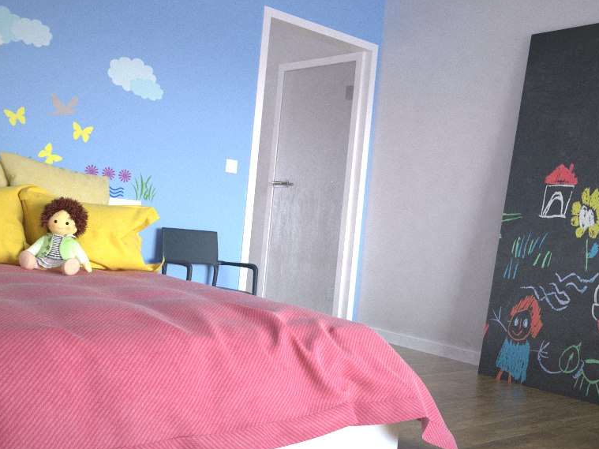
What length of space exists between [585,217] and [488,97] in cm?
109

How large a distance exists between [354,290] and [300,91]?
1.67m

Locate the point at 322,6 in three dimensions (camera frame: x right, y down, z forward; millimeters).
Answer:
(156, -1479, 4795)

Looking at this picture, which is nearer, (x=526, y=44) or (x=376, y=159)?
(x=526, y=44)

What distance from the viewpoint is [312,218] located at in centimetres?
541

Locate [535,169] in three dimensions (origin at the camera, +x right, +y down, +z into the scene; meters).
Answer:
(1.34, -0.31, 3.96)

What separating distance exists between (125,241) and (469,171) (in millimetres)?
2294

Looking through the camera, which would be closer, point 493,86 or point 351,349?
point 351,349

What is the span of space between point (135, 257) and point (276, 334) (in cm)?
137

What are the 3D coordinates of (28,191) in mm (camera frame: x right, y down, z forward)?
(-1184, -144, 3076)

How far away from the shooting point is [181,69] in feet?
13.6

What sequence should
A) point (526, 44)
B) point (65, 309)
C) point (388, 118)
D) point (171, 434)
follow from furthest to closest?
1. point (388, 118)
2. point (526, 44)
3. point (65, 309)
4. point (171, 434)

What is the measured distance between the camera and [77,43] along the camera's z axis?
148 inches

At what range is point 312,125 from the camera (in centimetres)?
549

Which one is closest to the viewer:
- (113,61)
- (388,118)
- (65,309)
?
(65,309)

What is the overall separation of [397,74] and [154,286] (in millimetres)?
2930

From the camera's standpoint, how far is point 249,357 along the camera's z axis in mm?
1939

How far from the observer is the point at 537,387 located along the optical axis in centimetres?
371

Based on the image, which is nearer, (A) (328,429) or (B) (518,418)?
(A) (328,429)

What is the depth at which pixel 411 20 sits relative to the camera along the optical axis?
4952 mm

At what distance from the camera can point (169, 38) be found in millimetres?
4088

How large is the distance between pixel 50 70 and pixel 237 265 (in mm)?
1476

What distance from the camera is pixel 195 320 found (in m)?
2.01
